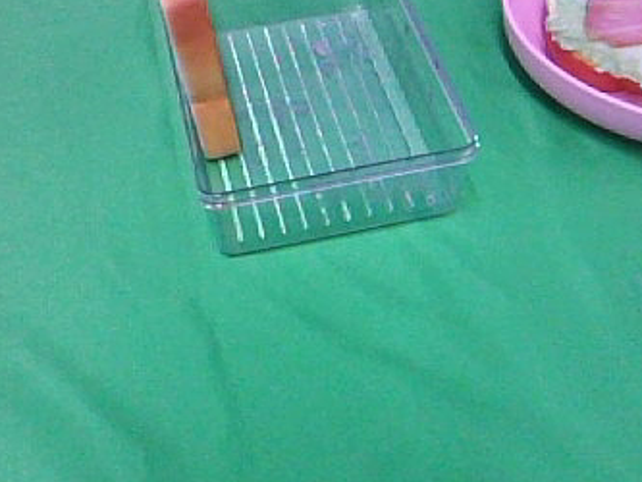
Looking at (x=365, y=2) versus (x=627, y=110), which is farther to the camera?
(x=365, y=2)

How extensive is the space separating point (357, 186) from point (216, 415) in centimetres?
12.4

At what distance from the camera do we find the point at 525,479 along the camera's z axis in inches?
15.18

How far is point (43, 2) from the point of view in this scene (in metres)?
0.592

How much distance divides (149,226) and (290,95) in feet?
0.385

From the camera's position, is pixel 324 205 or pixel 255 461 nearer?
pixel 255 461

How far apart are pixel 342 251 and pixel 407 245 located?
32 mm

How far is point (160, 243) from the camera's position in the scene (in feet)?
1.527

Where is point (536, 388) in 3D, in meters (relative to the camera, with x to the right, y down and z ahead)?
(0.092, 0.063, 0.412)

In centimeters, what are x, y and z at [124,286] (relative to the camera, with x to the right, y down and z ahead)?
(-9.3, 2.1, 44.9)

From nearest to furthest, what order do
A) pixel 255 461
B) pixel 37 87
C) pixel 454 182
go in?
pixel 255 461, pixel 454 182, pixel 37 87

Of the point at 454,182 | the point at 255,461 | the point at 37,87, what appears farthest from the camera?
the point at 37,87

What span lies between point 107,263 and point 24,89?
5.67 inches

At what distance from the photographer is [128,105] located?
53.1 cm

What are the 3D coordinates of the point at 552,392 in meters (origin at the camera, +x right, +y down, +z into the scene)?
(0.099, 0.065, 0.411)

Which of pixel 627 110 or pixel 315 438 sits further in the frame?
pixel 627 110

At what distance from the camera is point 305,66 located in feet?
1.796

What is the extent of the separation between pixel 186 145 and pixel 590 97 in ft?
0.697

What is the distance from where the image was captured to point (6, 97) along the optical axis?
536mm

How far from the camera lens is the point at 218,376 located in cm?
41.6

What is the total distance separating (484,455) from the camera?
39.2 centimetres

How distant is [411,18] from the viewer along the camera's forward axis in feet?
1.636

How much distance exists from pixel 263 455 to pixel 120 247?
13.4 cm
